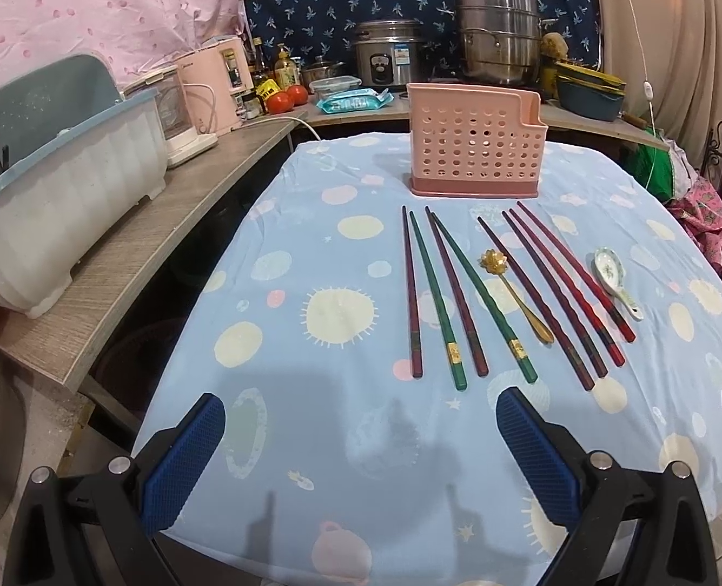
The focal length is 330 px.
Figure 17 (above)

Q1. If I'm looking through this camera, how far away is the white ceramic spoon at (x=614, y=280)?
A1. 27.8 cm

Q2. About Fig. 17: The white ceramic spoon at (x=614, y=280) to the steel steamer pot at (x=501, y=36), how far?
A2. 83.9 cm

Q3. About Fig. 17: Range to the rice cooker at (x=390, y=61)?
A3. 85.9 cm

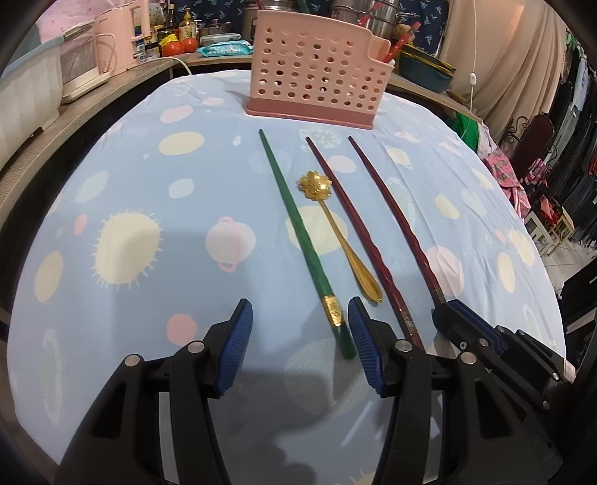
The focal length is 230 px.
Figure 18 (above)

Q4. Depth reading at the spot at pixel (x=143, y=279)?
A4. 12.3 cm

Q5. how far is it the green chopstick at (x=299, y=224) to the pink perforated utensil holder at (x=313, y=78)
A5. 20.0 cm

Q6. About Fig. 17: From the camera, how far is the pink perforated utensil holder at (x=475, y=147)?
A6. 37.1 cm

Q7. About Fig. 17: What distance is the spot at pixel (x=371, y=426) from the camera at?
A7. 21.2 cm

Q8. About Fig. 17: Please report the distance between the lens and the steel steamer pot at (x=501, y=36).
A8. 68.1 cm

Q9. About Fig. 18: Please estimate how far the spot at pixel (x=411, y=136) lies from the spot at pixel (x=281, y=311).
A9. 33.2 cm

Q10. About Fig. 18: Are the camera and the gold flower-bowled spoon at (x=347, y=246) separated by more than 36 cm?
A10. nope

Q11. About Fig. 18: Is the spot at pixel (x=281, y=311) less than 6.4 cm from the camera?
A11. nope

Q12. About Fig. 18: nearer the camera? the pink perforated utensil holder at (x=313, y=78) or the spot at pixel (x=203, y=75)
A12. the pink perforated utensil holder at (x=313, y=78)

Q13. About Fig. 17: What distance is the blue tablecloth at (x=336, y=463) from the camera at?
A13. 19.4 cm

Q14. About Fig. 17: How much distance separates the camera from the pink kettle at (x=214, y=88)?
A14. 63.2 cm

